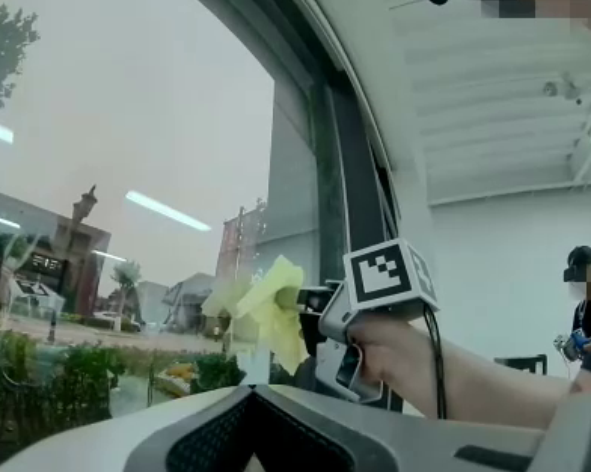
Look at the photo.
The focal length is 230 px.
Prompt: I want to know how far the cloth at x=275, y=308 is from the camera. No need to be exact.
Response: ~29 cm

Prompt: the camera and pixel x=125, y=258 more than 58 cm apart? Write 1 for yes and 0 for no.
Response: 0

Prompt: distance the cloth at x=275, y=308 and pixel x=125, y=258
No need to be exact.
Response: ~30 cm

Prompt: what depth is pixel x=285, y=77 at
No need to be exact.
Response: ~105 cm

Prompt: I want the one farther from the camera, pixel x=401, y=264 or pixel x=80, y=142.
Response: pixel x=80, y=142

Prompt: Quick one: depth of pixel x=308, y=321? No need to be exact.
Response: ~26 cm

